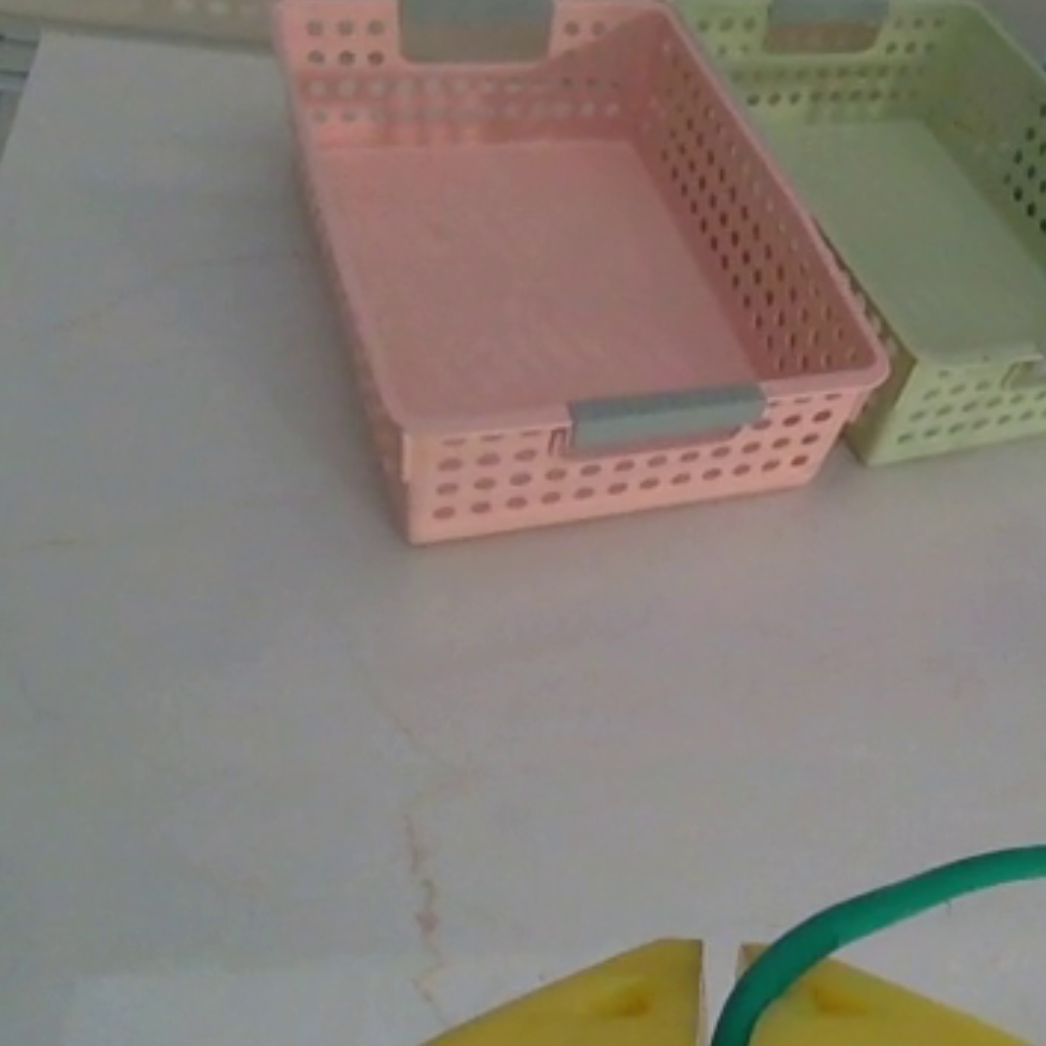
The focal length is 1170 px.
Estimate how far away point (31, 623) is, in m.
0.42
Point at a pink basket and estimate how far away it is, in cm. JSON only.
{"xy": [603, 318], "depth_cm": 58.1}
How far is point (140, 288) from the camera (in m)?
0.53
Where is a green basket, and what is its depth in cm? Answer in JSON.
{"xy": [1038, 291], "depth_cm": 67.6}
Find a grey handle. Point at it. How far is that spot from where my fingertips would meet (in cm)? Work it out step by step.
Where the fingertips would meet: pixel (720, 1003), depth ~ 9.4 cm
Grey handle: pixel (451, 25), depth ~ 58.7 cm
Forward = object depth - fingertip depth = 58.7 - 9.4 = 49.3 cm
Right of the fingertips ~ -12.8 cm
Down from the fingertips ~ -31.1 cm
Distance = sqrt(forward**2 + right**2 + down**2) = sqrt(49.3**2 + (-12.8)**2 + (-31.1)**2) = 59.7 cm
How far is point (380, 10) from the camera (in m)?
0.57
